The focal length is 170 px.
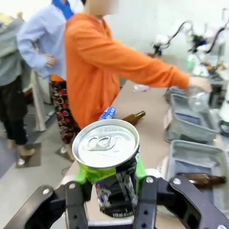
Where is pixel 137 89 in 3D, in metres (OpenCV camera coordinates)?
(0.157, -0.168, 1.154)

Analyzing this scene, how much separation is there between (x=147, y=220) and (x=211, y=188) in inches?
22.11

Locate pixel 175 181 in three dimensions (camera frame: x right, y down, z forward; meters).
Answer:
(0.037, 0.040, 0.095)

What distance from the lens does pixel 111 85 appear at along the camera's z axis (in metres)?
1.02

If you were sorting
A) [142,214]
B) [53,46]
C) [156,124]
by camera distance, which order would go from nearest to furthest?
1. [142,214]
2. [156,124]
3. [53,46]

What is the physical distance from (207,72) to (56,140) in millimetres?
2146

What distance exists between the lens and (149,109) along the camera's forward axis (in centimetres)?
94.2

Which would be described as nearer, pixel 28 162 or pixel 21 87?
pixel 21 87

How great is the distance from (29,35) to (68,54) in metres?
0.45

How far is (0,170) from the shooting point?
150.9 cm

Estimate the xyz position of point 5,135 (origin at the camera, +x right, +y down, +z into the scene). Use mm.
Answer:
(-1492, 283, 2041)

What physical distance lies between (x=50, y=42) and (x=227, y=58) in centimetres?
348.8

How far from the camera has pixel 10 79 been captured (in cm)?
117.5

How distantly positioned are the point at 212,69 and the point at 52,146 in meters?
2.38

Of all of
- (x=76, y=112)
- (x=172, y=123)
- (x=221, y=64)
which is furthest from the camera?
(x=221, y=64)

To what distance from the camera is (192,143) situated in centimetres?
59.0

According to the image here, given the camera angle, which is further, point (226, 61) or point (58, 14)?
point (226, 61)

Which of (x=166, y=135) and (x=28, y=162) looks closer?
(x=166, y=135)

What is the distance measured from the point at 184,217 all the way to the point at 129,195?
0.144 ft

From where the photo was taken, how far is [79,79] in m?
0.88

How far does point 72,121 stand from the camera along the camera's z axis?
1500 millimetres

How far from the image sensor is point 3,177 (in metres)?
1.44

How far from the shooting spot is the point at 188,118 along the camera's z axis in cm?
86.6
